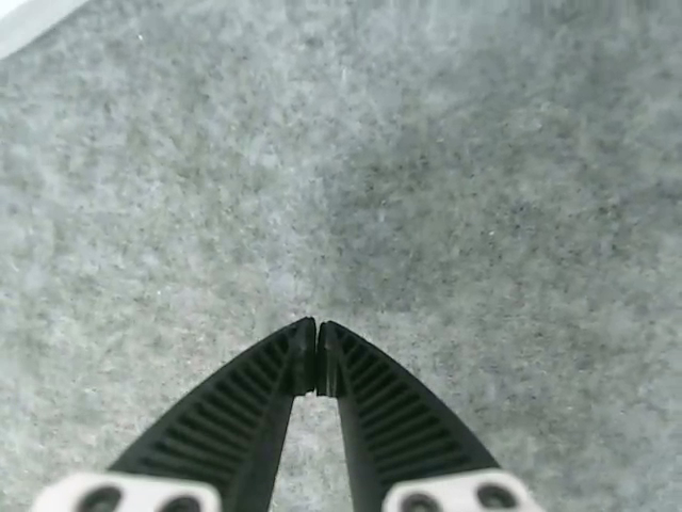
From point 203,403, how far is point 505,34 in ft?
0.338

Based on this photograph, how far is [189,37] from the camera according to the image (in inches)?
4.38

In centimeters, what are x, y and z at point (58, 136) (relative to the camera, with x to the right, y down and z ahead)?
(-7.2, -2.9, 11.8)

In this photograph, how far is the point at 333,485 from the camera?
14.7 centimetres

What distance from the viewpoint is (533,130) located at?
0.381ft

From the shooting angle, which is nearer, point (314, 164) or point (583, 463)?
point (314, 164)

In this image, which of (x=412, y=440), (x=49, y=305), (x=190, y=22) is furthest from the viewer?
(x=49, y=305)

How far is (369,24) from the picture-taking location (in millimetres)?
110

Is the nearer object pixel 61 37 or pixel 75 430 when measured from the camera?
pixel 61 37

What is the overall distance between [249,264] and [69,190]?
0.048 meters

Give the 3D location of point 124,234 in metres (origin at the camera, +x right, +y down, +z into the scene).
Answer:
(-0.059, -0.006, 0.125)

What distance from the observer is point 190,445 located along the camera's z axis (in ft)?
0.276

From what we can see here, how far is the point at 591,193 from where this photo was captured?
120mm

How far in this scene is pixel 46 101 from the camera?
11.6 cm

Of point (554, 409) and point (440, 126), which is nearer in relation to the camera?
point (440, 126)

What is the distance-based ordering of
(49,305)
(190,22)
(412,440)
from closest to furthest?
(412,440)
(190,22)
(49,305)

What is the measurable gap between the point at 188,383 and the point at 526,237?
0.332 ft

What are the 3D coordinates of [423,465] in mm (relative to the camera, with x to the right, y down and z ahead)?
(12, 35, 81)

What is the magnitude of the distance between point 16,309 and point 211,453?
0.085 metres

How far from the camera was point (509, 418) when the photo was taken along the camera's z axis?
0.139m

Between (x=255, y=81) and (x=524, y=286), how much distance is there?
0.086 m

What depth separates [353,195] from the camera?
121 mm
